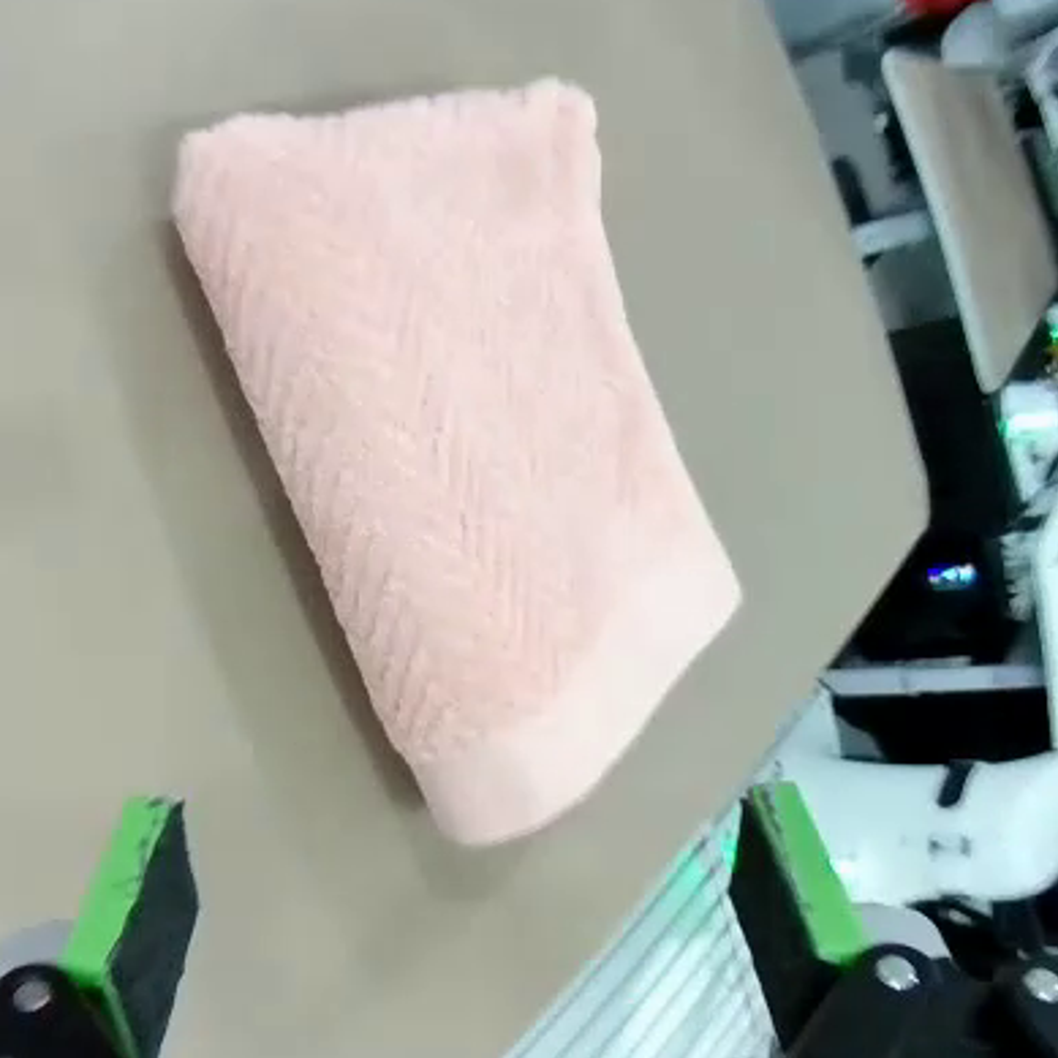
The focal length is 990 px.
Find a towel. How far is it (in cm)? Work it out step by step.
Pixel: (455, 433)
Endpoints: (367, 107), (577, 800)
Span in pixels = sqrt((577 - 367)^2 + (800 - 107)^2) = 724 px
Real span: about 26.0 cm
Distance from the camera = focal length * real span / span in pixels = 990 * 26.0 / 724 = 35.6 cm
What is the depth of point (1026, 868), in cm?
66.3
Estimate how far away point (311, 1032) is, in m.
0.322
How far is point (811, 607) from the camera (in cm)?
63.3
